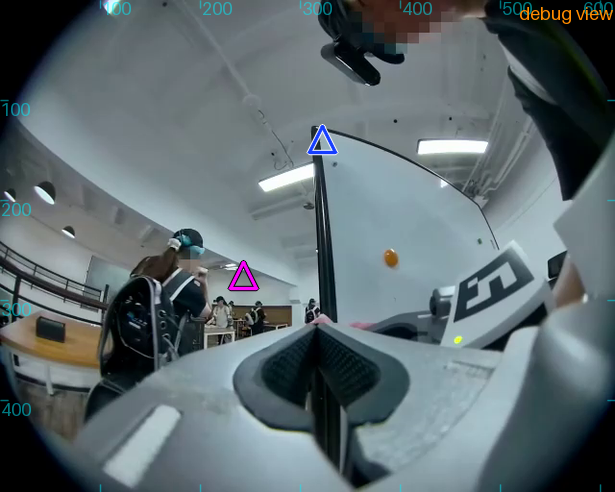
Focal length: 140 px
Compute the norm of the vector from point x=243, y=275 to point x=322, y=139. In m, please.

5.02

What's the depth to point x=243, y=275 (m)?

4.61

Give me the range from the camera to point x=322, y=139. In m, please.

0.36

